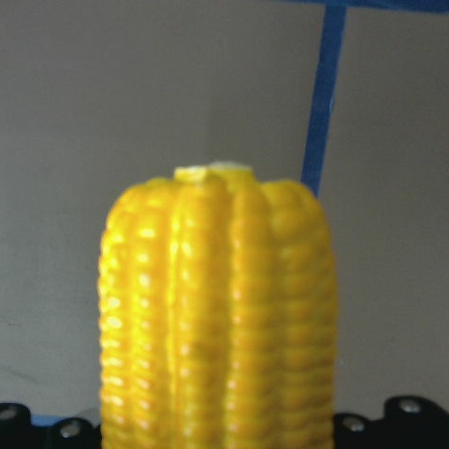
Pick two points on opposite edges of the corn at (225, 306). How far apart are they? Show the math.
Actual span ≈ 5.5 cm
Edges: (100, 306), (337, 306)
Span in pixels = 337 - 100 = 237 px
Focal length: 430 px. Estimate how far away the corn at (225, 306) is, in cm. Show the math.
Distance = focal length · actual span / span in pixels = 430 · 5.5 / 237 = 10.0 cm
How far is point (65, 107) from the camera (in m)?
0.205
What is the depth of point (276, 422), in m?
0.097
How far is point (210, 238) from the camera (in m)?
0.092
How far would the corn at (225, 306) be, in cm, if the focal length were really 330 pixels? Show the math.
Distance = focal length · actual span / span in pixels = 330 · 5.5 / 237 = 7.7 cm
